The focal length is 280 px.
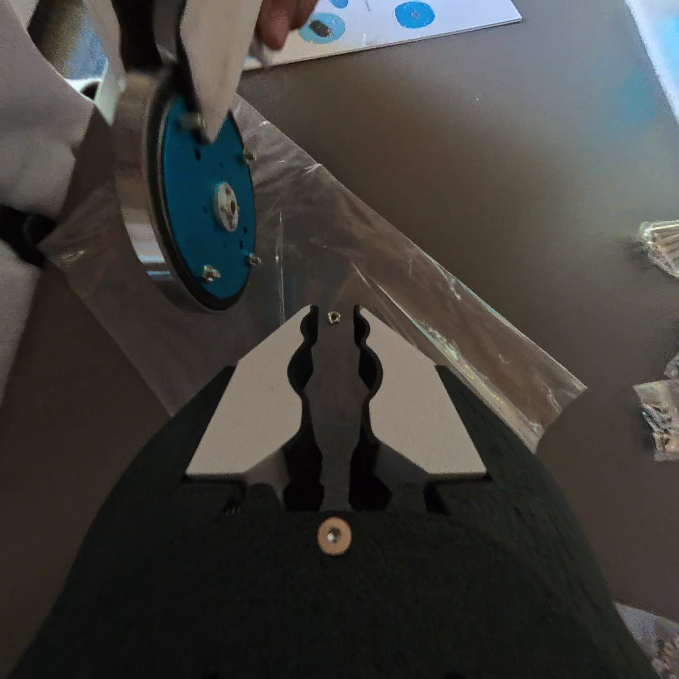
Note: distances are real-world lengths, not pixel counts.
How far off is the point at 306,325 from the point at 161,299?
11.5cm

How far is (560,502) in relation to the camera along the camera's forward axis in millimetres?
58

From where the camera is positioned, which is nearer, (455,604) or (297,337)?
(455,604)

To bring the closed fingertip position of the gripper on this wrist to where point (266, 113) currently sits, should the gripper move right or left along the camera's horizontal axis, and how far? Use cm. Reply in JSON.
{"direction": "left", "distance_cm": 5.5}

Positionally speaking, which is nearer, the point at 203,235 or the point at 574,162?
the point at 203,235

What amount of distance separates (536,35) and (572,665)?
37.6cm

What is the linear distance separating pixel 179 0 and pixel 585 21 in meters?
0.331

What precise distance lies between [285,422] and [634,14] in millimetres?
420

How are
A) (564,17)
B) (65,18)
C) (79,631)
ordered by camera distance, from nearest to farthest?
(79,631) < (564,17) < (65,18)

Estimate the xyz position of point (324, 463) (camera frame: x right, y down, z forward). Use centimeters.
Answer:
(-0.8, 6.5, 14.9)

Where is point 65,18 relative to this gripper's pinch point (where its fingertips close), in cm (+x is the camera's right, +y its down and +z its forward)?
(-119.3, -138.3, 109.0)

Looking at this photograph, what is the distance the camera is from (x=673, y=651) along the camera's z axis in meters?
0.124

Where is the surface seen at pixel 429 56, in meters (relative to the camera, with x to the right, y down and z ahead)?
(0.073, -0.230, 0.231)

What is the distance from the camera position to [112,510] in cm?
5.7

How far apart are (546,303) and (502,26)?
0.819ft

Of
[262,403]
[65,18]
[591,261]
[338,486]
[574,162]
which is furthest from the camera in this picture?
[65,18]

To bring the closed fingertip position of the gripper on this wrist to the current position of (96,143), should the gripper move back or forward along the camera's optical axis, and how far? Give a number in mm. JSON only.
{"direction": "forward", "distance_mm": 63}

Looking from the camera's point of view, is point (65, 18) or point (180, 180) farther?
point (65, 18)

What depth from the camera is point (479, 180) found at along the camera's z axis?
19.7 centimetres

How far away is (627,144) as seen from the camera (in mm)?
201

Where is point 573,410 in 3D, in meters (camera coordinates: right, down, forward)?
(0.126, 0.038, 0.153)

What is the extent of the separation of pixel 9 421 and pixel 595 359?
330mm

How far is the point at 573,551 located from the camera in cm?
5.1

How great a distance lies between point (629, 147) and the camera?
0.657 feet

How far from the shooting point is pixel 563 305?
17.0 cm

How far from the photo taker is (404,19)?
0.798 ft

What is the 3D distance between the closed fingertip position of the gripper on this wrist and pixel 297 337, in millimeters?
49
